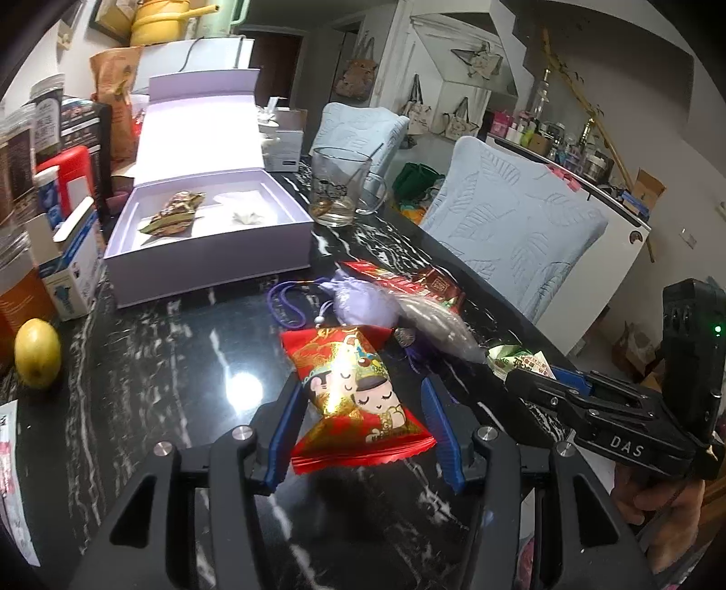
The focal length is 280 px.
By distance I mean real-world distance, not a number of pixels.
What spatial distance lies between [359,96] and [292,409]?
2417 millimetres

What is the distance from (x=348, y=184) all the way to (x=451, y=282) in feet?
0.628

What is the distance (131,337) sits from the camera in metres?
0.182

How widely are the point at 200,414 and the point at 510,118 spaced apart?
2012 mm

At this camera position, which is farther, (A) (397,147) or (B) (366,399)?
(A) (397,147)

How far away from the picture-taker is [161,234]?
0.293 meters

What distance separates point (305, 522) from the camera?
124 mm

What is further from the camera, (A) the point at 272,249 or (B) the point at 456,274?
(B) the point at 456,274

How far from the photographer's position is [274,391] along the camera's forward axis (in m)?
0.188

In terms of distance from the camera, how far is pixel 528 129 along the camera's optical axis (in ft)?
4.070

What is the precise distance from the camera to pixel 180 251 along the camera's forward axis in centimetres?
21.2

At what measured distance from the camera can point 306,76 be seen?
2.625 metres

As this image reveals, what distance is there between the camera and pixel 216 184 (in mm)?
369

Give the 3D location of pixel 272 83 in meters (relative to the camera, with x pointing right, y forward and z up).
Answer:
(-1.185, 2.683, 2.986)

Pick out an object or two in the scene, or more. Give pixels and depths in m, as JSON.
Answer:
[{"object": "red snack packet", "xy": [358, 400], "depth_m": 0.093}, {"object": "open lilac box", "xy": [209, 253], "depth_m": 0.231}]

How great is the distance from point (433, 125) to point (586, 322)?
196.0 centimetres

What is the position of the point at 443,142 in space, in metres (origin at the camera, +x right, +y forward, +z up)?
(0.720, 2.052, 1.435)

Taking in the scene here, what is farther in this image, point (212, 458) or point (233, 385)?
point (233, 385)
